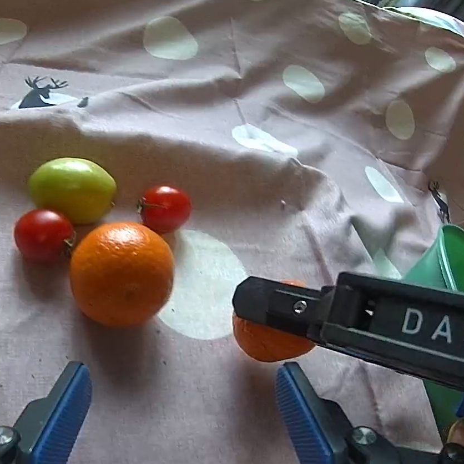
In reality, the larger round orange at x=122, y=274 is 0.043m wide.
